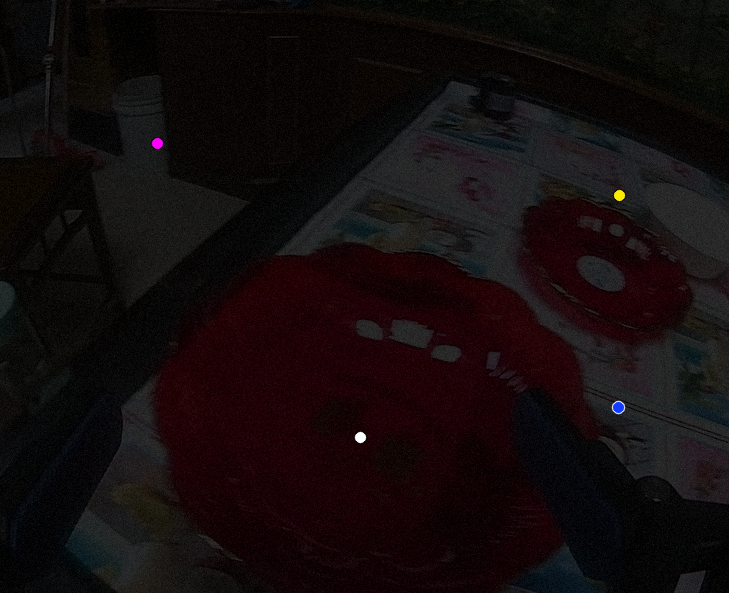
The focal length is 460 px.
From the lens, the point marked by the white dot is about 22.5 centimeters away.
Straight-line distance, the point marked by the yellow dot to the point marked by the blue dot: 31.1 centimeters.
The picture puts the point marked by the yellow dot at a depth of 47.1 centimeters.
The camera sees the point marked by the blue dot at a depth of 25.8 centimeters.
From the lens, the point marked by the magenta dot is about 167.1 centimeters away.
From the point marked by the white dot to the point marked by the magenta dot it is 180.2 centimeters.
